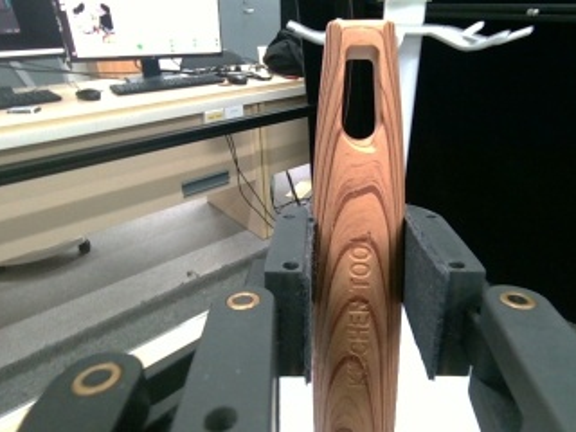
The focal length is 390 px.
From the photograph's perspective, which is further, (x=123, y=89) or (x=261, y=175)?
(x=261, y=175)

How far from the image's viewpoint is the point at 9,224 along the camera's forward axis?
129.1cm

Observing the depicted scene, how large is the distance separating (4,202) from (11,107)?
326 millimetres

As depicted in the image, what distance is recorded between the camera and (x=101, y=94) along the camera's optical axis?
4.972ft

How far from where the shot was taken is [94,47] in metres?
1.53

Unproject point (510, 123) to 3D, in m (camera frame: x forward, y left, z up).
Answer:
(0.979, -0.582, 0.243)

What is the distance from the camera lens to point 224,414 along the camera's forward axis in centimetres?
4.8

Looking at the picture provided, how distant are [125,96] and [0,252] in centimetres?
67.7

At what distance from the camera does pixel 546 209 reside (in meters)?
0.97

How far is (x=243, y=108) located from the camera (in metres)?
1.60

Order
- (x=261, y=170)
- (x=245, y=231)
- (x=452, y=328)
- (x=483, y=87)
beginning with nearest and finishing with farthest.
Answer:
(x=452, y=328) < (x=483, y=87) < (x=261, y=170) < (x=245, y=231)

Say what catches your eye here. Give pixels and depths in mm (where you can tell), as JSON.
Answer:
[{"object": "hooks", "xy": [474, 36]}, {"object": "handle", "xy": [359, 225], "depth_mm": 95}]

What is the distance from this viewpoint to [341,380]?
0.333 feet

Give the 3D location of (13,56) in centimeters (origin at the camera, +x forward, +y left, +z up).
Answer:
(146.8, 98.2, 57.3)

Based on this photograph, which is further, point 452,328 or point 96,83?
point 96,83

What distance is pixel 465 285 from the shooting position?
73mm

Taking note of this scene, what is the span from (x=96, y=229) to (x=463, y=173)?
4.168 ft
